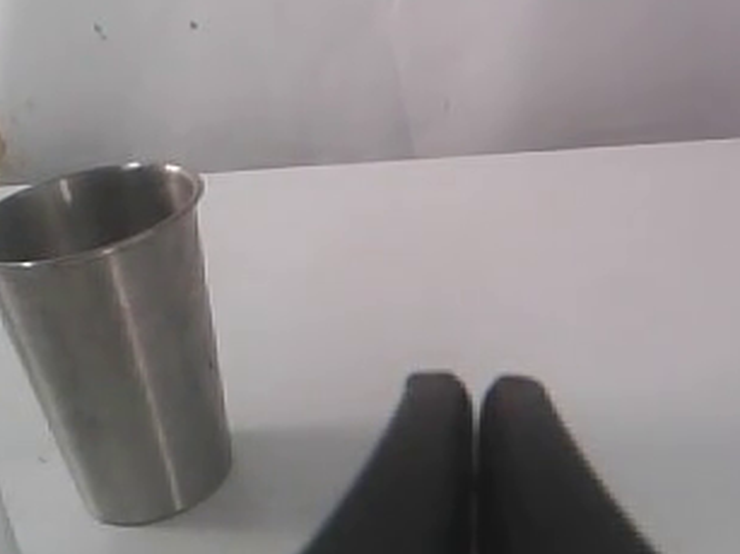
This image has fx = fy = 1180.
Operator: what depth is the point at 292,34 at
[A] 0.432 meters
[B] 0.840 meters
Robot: [B] 0.840 meters
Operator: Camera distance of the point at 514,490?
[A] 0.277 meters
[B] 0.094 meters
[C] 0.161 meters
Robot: [B] 0.094 meters
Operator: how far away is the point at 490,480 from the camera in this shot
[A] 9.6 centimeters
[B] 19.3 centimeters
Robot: [A] 9.6 centimeters
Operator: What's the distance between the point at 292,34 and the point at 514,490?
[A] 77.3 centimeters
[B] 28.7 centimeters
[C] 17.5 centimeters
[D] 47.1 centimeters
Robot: [A] 77.3 centimeters
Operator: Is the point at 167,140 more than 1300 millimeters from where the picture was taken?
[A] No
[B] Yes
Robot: [A] No
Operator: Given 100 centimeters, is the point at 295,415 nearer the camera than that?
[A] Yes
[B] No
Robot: [A] Yes
